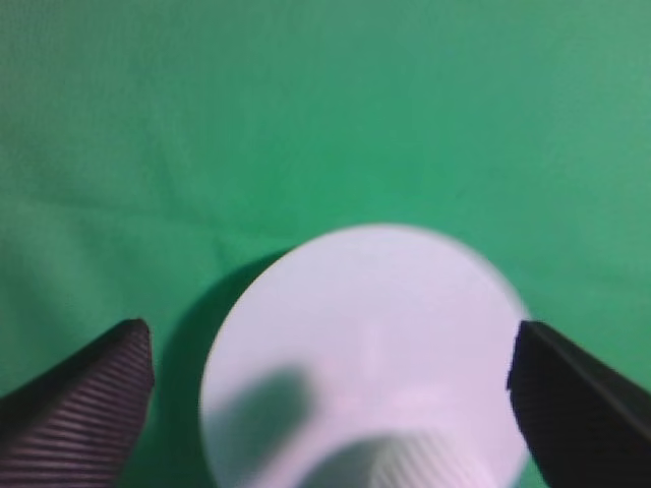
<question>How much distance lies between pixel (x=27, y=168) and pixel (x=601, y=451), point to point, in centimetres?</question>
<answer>19.2 centimetres</answer>
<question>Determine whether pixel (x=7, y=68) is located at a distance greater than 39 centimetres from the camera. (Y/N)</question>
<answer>N</answer>
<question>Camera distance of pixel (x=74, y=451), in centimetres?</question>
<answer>8.7 centimetres</answer>
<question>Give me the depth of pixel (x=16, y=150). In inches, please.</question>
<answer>7.2 inches</answer>
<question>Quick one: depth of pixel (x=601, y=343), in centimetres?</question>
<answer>18.4 centimetres</answer>
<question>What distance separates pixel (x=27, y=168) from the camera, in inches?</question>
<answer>7.1 inches</answer>
